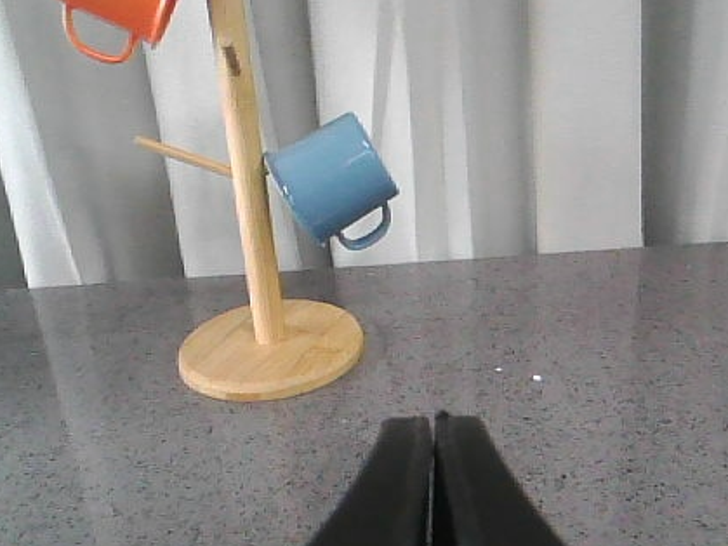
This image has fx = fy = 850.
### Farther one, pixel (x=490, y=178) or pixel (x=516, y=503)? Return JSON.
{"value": "pixel (x=490, y=178)"}

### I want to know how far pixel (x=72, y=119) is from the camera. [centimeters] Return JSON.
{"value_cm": 74.2}

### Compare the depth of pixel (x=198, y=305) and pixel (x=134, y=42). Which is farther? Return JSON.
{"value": "pixel (x=198, y=305)"}

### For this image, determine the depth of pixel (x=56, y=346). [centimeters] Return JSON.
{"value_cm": 67.1}

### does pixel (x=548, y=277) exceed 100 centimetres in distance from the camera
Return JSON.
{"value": false}

